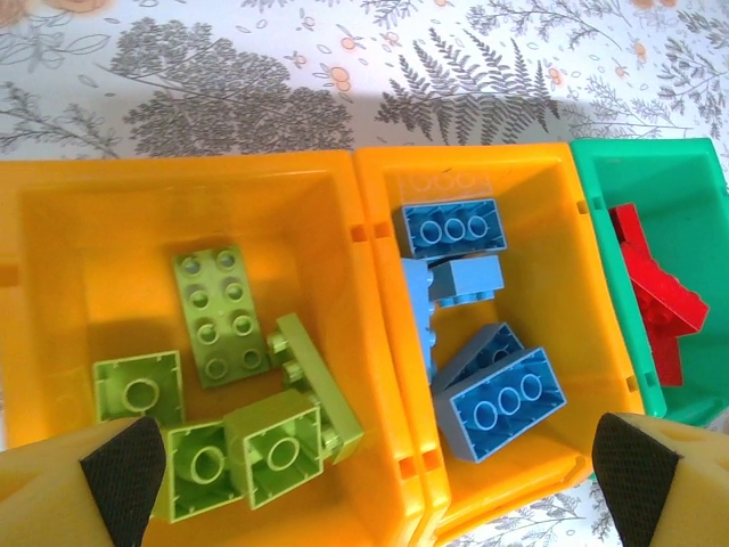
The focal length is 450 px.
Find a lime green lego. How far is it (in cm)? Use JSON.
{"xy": [229, 344], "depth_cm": 20.7}
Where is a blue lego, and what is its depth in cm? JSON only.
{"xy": [461, 279], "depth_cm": 23.7}
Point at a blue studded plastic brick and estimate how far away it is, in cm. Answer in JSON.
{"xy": [484, 410], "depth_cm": 21.3}
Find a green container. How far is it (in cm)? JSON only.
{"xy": [672, 179], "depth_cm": 28.3}
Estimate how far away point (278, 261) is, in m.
0.234
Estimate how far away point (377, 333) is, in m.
0.166
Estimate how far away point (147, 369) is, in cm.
18.2
